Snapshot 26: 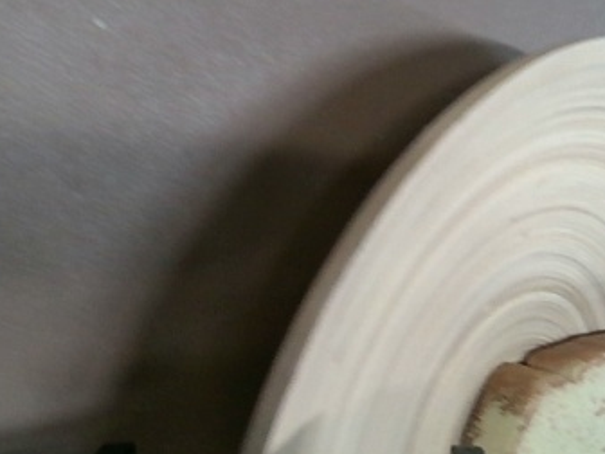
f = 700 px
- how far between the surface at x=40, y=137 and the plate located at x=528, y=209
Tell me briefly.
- Just about 0.145 meters.
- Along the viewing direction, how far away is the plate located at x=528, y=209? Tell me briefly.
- 0.218 meters, roughly.
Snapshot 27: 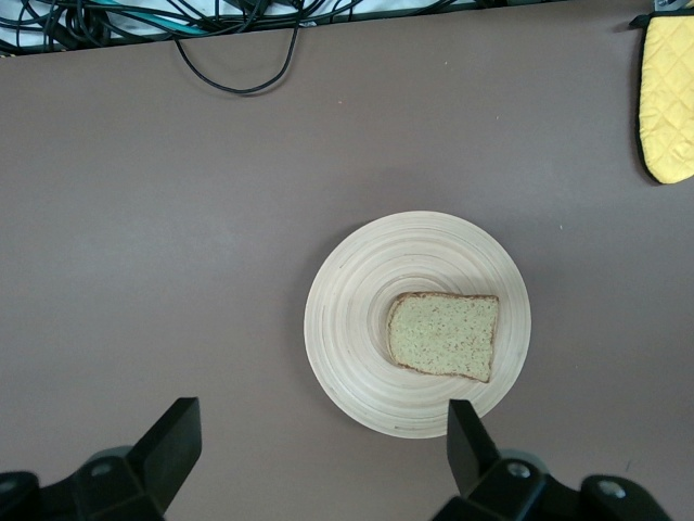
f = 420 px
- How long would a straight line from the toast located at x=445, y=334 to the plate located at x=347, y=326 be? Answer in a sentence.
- I'd say 0.131 meters.
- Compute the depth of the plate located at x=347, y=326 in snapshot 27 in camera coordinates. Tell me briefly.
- Roughly 0.567 meters from the viewpoint.
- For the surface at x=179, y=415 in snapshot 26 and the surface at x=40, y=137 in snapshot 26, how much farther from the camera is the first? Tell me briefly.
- Approximately 0.032 meters.
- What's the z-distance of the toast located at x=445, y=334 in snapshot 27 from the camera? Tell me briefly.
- Looks like 0.561 meters.
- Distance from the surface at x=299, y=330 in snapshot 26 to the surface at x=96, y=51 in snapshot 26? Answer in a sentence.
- I get 0.074 meters.
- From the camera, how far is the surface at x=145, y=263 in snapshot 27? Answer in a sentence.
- It's 0.561 meters away.
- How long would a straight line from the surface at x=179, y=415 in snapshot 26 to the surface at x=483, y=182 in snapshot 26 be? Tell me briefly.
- roughly 0.101 meters
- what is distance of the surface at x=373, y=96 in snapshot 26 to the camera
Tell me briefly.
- About 0.202 meters.
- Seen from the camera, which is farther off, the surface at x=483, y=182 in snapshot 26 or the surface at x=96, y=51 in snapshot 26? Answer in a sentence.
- The surface at x=483, y=182 in snapshot 26 is further.
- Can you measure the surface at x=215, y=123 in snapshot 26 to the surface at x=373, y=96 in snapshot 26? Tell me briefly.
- approx 0.054 meters
